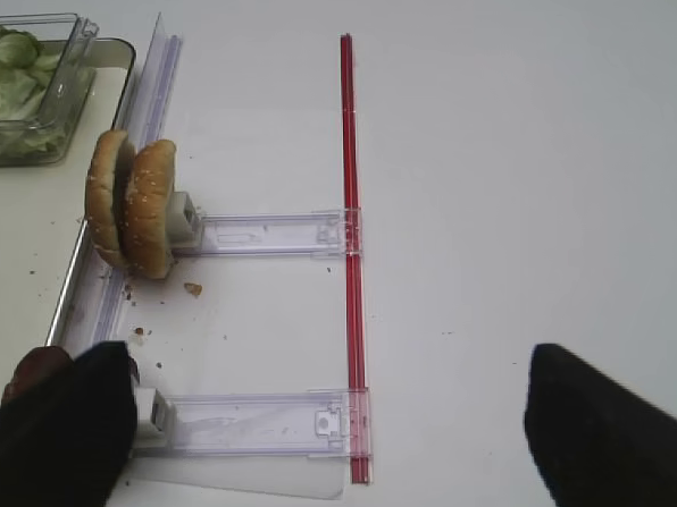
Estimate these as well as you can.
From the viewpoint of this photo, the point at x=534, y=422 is 11.7 cm away.
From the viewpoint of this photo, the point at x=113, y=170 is 32.2 cm away.
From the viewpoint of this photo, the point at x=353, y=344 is 35.5 cm away.
